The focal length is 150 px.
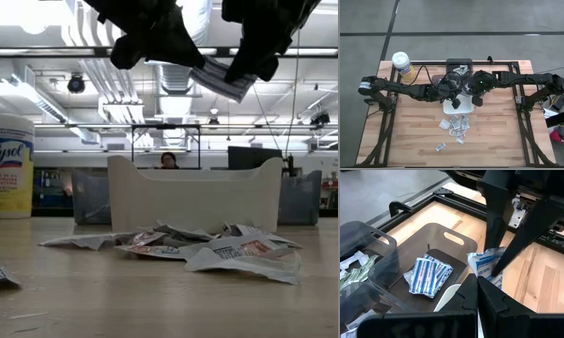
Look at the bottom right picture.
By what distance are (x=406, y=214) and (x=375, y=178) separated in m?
2.197

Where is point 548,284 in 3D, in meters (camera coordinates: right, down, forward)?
(0.255, 0.080, 0.378)

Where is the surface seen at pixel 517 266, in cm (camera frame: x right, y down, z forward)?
(18.5, 3.6, 40.8)

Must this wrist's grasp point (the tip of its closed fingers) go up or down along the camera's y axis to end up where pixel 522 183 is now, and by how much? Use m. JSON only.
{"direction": "up", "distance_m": 0.074}

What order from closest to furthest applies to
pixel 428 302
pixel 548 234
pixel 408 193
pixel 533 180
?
pixel 533 180 < pixel 428 302 < pixel 548 234 < pixel 408 193

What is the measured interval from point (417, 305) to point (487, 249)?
245 millimetres

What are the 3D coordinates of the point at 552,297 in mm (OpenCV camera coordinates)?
(251, 108, 353)

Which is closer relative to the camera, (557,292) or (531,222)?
(531,222)

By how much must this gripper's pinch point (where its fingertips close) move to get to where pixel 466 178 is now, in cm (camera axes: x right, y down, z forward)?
(-0.4, -9.9, 5.0)

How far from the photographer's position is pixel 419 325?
0.036 m

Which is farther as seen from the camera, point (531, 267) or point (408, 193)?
point (408, 193)

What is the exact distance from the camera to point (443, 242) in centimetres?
38.8

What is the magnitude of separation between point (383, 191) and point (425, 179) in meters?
0.653

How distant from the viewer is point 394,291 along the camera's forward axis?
0.333 metres

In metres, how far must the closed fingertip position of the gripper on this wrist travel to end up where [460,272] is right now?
0.258

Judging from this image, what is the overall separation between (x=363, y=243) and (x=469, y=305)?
378 millimetres

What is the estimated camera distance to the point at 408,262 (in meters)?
0.378

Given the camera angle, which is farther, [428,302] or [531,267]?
[531,267]

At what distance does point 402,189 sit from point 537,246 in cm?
205.9

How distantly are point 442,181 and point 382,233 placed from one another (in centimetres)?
226.2

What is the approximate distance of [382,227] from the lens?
16.79 inches

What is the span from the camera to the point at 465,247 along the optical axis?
1.216ft

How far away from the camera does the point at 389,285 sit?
0.334 metres

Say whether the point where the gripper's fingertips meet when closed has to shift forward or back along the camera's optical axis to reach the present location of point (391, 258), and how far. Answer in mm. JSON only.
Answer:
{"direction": "forward", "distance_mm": 187}

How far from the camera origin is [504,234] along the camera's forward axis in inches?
5.29

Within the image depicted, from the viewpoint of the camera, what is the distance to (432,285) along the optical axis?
323 mm

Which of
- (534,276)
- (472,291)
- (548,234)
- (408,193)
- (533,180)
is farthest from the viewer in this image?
(408,193)
